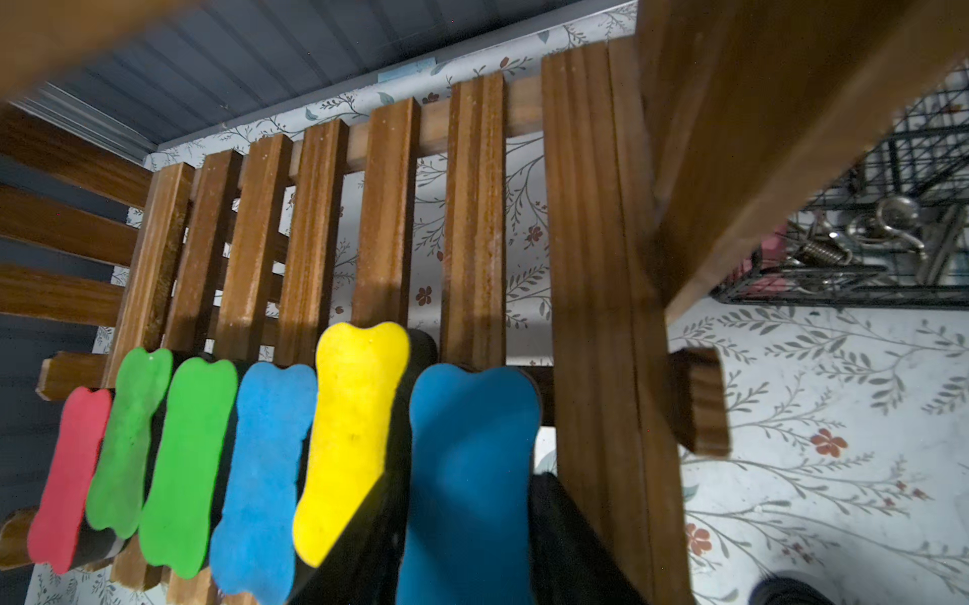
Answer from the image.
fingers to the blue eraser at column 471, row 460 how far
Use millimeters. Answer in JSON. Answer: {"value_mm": 13}
